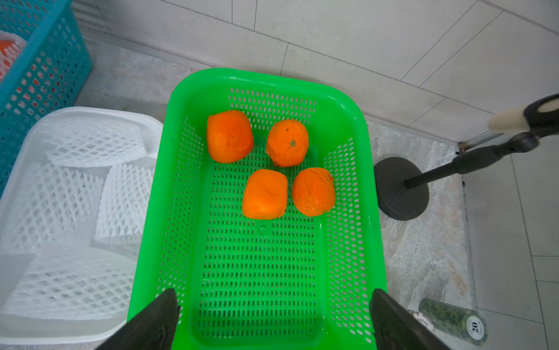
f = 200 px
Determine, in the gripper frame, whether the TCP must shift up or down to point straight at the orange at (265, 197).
Down
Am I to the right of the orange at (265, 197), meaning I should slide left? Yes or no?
Yes
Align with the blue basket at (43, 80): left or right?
Left
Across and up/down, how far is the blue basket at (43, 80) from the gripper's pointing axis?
29.6 cm to the left, 8.8 cm up
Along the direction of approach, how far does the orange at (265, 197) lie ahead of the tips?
Roughly 16.7 cm
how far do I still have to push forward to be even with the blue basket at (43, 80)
Roughly 21.8 cm
